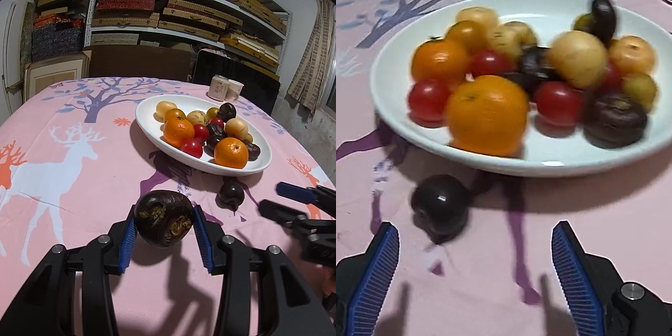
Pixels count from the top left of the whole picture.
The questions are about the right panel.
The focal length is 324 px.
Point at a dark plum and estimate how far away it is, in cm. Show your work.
Location: (439, 204)
Opposite edges: (426, 178), (461, 231)
Span in the image = √((461 − 426)² + (231 − 178)²) = 64 px
Physical span ≈ 3.4 cm
Depth = focal length × physical span ÷ span in the image = 324 × 3.4 ÷ 64 = 17.2 cm
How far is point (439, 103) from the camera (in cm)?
20.9
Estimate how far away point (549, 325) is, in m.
0.13
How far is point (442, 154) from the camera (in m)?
0.17
